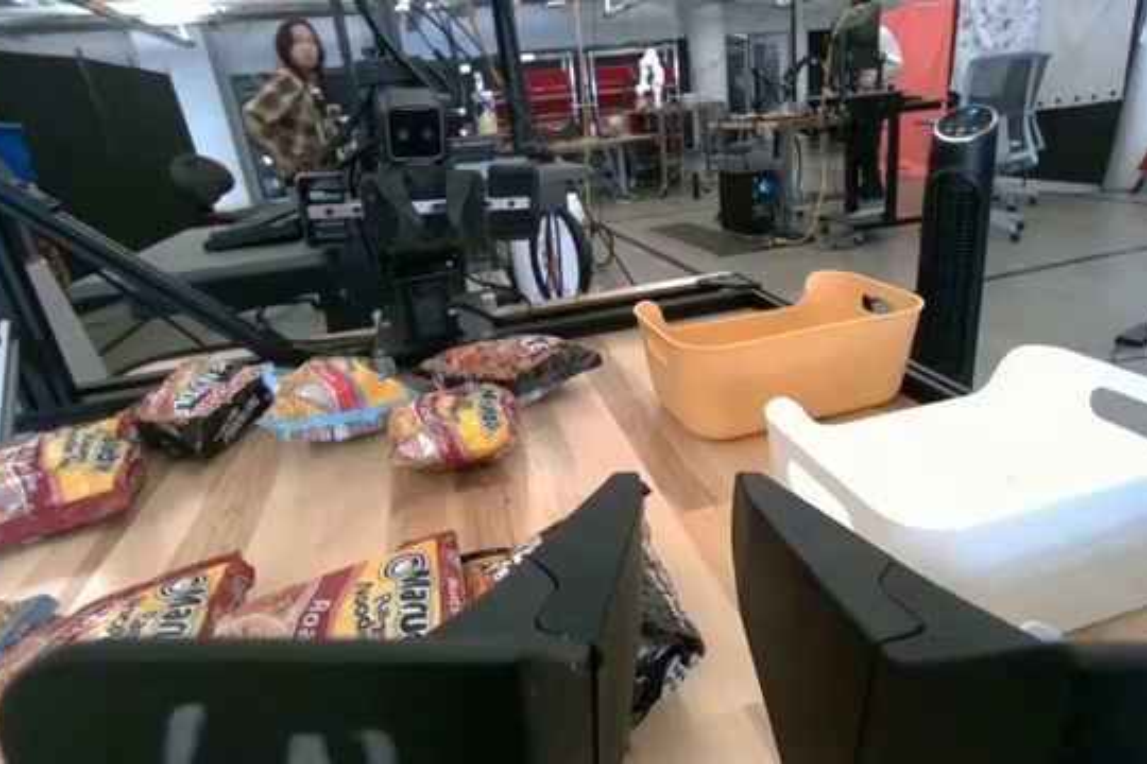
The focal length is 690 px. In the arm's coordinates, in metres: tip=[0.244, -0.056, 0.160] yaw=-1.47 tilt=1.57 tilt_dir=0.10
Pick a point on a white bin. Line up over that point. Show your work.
White bin: at (1056, 516)
Where the gripper would land: below the picture
Gap right in the picture ≈ 0.156 m
Gap up in the picture ≈ 0.145 m
Picture right, in the arm's axes = (cos(yaw), sin(yaw)) = (cos(-1.47), sin(-1.47)) = (0.101, -0.995)
Picture up, in the arm's axes = (-sin(yaw), cos(yaw)) = (0.995, 0.101)
Move = gap right × picture right + gap up × picture up = 0.156 × (0.101, -0.995) + 0.145 × (0.995, 0.101) = (0.160, -0.141) m
New position = tip + move = (0.244, -0.056) + (0.160, -0.141) = (0.404, -0.197) m
Distance to move = √(0.160² + (-0.141)²) = 0.213 m
Lined up before the move (within 0.02 m)? 0.213 ≥ 0.02, so no
